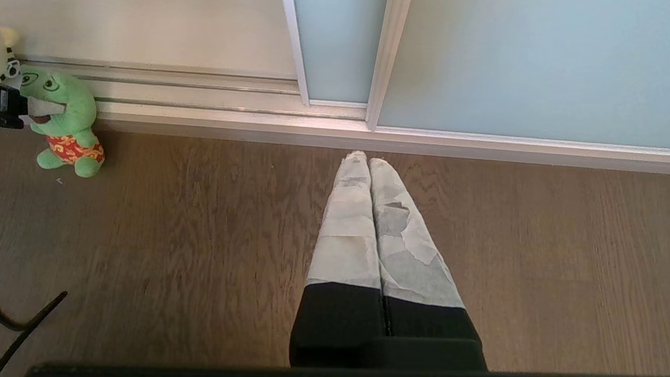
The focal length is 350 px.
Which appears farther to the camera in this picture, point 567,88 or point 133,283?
point 133,283

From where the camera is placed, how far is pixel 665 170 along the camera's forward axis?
64.3cm

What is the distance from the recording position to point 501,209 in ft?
2.07

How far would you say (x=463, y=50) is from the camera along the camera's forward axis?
0.38 metres

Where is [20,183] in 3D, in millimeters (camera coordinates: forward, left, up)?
(638, 575, 9)

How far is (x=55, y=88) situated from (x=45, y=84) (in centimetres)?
1.4

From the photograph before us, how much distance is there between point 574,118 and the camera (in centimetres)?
50.2

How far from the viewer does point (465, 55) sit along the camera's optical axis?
0.38 m

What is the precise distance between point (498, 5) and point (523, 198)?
1.373 feet

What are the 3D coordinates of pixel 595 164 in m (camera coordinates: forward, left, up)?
(0.639, -0.473, 0.044)

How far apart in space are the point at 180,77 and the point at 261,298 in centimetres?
40.7

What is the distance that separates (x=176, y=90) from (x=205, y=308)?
0.38 metres

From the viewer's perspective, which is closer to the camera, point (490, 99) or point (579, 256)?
point (490, 99)

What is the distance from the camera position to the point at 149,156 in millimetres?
651

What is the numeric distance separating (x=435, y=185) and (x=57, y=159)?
667 mm

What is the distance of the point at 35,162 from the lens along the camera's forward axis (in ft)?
2.12

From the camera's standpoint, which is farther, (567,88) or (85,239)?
(85,239)

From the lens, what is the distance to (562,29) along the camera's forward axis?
0.34m

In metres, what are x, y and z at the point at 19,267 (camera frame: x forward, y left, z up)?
(0.606, 0.546, -0.137)

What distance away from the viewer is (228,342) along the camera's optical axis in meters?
0.58

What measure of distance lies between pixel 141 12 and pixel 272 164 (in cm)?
36.4
